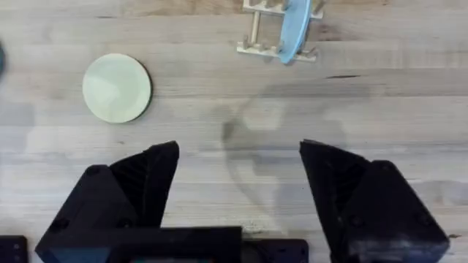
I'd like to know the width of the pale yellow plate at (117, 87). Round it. roughly 0.12 m
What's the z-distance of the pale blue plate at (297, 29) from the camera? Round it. roughly 0.34 m
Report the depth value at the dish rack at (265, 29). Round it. roughly 0.44 m
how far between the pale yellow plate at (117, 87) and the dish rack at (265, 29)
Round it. roughly 0.27 m
